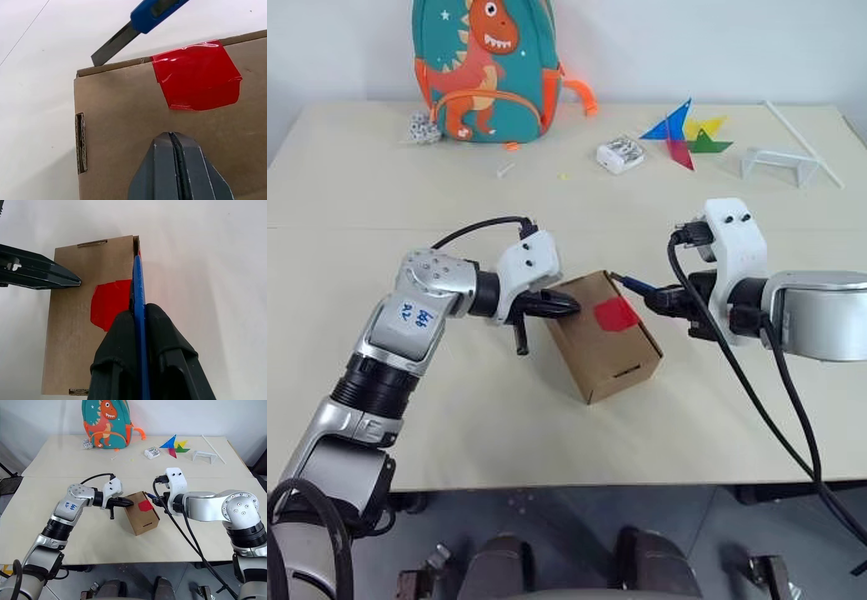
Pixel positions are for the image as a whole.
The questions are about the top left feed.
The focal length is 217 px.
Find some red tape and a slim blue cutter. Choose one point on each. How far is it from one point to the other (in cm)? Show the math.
Red tape: pixel (197, 75), depth: about 12.0 cm
Slim blue cutter: pixel (145, 19), depth: about 11.8 cm
Difference in the image plane: about 4.2 cm
Depth difference = 12.0 - 11.8 = 0.2 cm
Straight-line distance = sqrt(difference in the image plane^2 + depth difference^2) = sqrt(4.2^2 + 0.2^2) = 4.2 cm
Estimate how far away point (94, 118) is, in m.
0.117
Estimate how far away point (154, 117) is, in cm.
11.4
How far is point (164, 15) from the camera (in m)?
0.116
